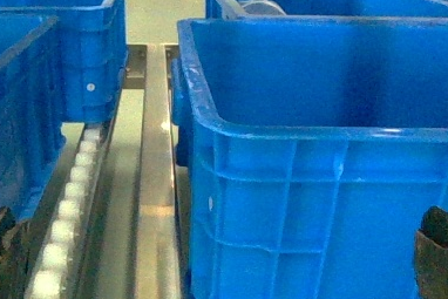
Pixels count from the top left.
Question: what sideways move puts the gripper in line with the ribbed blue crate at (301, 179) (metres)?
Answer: From here, 0.06 metres right.

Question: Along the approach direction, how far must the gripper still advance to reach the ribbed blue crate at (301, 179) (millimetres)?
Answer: Something like 133 millimetres.

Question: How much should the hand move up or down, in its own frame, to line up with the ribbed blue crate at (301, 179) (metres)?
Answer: Go 0.09 metres down.

